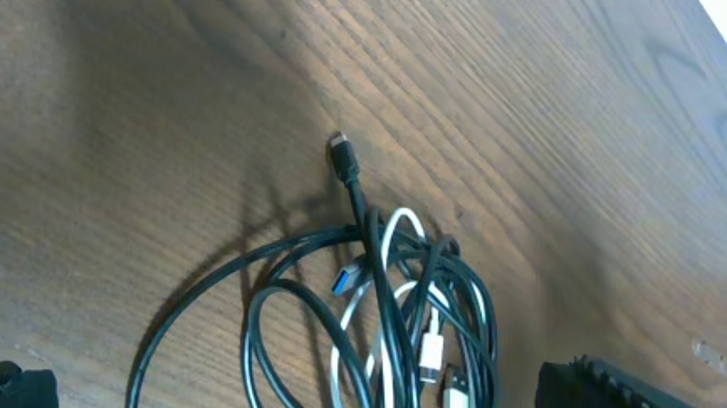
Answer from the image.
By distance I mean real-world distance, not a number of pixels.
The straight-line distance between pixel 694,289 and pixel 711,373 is 7.8 cm.
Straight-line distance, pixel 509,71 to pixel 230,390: 25.4 cm.
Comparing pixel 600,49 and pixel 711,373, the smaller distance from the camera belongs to pixel 600,49.
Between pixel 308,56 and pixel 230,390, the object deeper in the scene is pixel 308,56.
